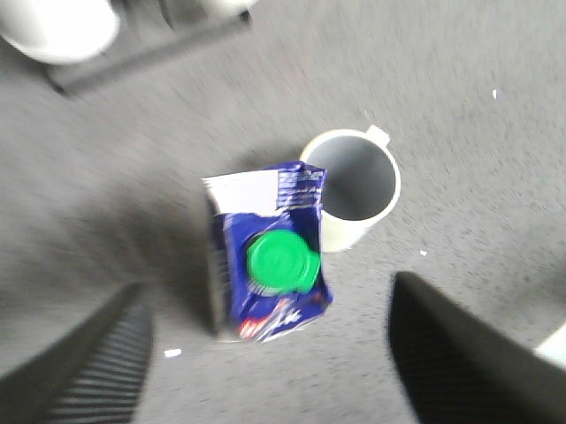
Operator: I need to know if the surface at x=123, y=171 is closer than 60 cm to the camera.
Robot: Yes.
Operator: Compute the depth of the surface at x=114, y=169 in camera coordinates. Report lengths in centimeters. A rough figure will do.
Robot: 44 cm.
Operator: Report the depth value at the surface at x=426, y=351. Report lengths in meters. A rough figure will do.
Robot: 0.09 m.
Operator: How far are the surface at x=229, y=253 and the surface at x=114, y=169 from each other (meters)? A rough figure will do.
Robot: 0.26 m.
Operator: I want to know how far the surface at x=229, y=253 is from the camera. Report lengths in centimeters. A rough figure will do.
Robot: 23 cm.
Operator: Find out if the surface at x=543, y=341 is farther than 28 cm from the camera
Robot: Yes.
